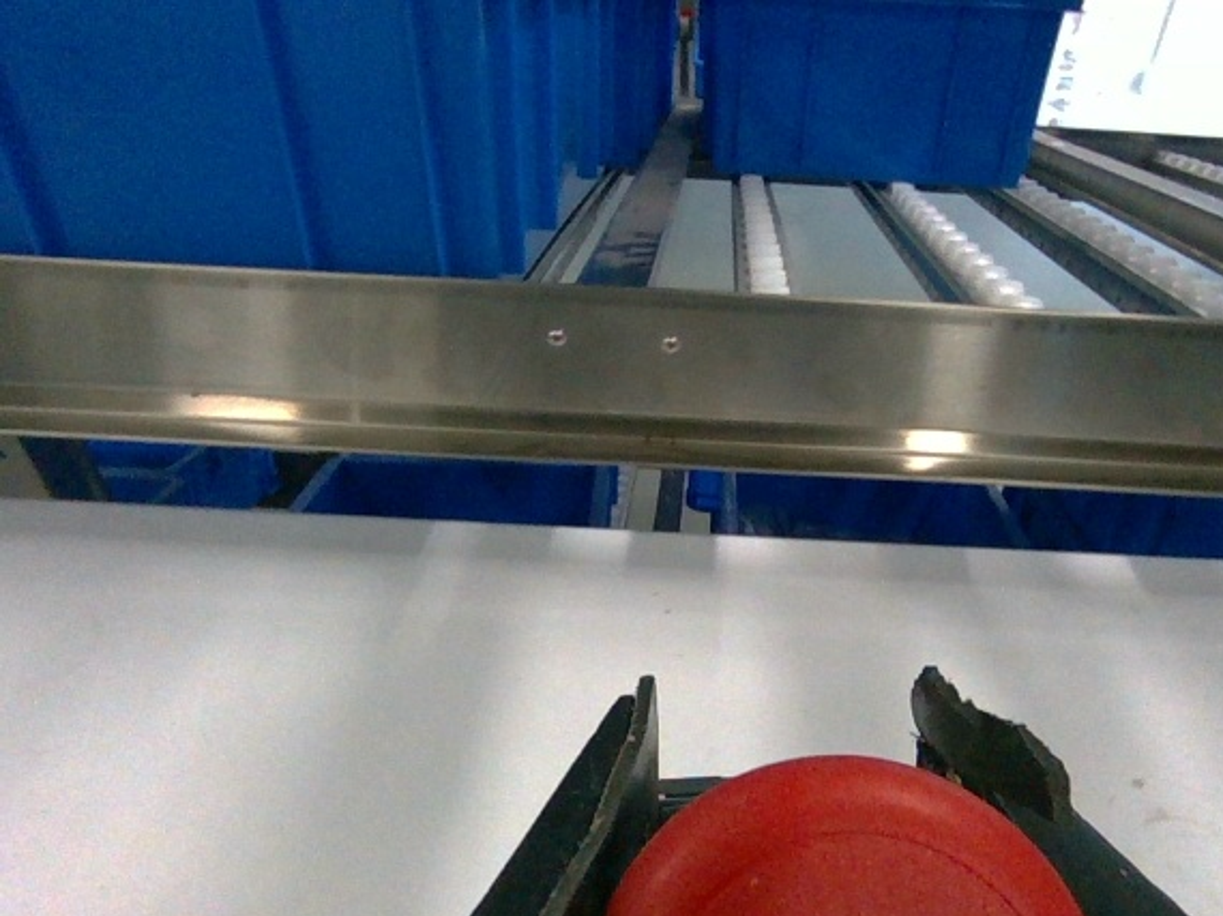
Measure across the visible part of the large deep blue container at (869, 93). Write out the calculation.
Physical size ≈ 32.2 cm
Edge pixels: (706, 93), (1041, 93)
Size in pixels = 1041 - 706 = 335 px
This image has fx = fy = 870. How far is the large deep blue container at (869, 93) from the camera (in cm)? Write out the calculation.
Distance = focal length · physical size / size in pixels = 870 · 32.2 / 335 = 83.6 cm
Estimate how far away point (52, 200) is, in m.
0.402
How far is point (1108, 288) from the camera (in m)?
0.657
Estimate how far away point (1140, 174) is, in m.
0.981
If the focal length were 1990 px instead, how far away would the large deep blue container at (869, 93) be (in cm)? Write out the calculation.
Distance = focal length · physical size / size in pixels = 1990 · 32.2 / 335 = 191.3 cm
